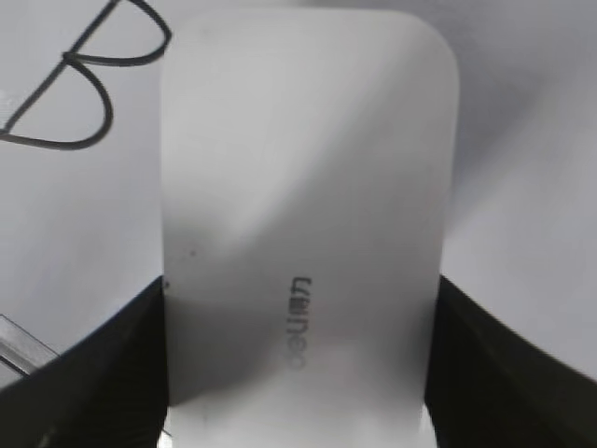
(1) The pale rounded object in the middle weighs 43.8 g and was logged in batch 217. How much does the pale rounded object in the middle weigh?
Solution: It weighs 43.8 g.
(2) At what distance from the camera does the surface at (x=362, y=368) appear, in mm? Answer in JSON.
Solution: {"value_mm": 108}
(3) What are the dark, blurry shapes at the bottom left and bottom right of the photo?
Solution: They look like the fingers of the gripper.
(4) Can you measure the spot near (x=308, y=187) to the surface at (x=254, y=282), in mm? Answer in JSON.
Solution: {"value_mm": 25}
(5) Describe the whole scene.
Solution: A pale rectangular object with rounded corners and a small printed logo fills the middle of the view, between two dark gripper fingers. Behind it is a light, plain surface with a dark curved line drawn or lying at the upper left. A thin shiny strip shows at the lower left.
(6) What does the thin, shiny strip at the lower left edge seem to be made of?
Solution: Metal, by its look
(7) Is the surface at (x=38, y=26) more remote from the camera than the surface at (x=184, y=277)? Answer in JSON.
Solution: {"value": true}
